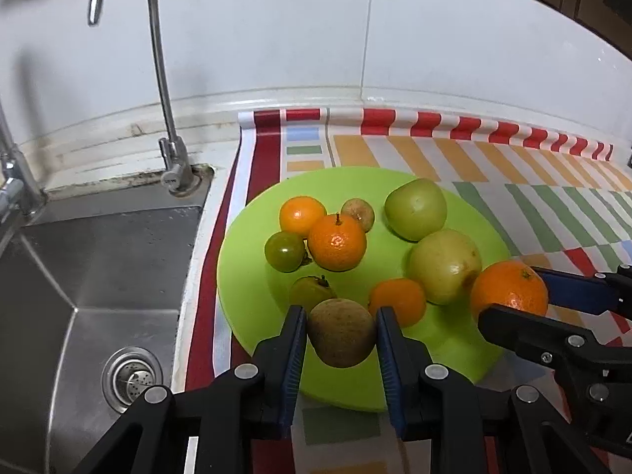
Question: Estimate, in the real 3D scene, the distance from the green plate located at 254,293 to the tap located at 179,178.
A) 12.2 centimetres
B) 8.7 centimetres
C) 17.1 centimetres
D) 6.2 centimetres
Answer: C)

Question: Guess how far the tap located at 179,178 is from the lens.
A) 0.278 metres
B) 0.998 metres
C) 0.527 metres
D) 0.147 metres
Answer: A)

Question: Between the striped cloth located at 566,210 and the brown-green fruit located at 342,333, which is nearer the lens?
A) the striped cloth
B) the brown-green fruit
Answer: B)

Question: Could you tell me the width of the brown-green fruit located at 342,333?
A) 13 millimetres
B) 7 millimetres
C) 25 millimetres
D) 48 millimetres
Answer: C)

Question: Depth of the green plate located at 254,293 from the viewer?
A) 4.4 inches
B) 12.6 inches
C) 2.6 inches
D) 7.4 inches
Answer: D)

